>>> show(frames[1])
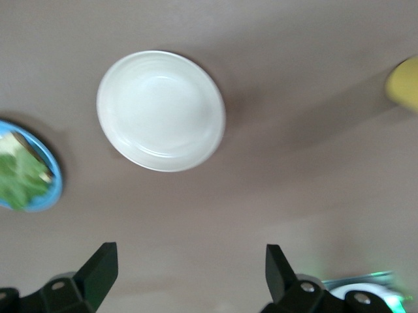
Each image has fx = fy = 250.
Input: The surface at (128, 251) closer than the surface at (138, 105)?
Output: no
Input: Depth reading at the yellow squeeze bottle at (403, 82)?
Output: 33.8 cm or so.
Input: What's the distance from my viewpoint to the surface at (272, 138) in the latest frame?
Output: I'd say 42.6 cm.
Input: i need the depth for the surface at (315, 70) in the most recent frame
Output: Close to 36.8 cm.
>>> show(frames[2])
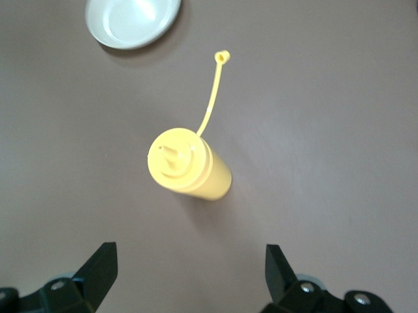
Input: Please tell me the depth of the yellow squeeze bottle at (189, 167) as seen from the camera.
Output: 23.6 cm from the camera.
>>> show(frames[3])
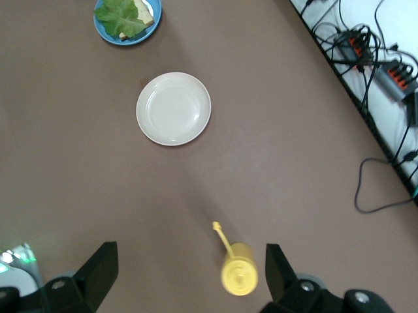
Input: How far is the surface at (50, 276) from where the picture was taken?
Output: 65.2 cm, roughly.
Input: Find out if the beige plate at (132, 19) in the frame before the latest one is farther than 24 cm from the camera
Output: yes
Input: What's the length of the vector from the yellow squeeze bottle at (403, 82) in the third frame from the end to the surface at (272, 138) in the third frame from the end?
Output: I'd say 19.3 cm.
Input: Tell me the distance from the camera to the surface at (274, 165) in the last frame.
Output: About 63.0 cm from the camera.
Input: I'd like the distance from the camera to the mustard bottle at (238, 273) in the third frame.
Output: The depth is 44.5 cm.
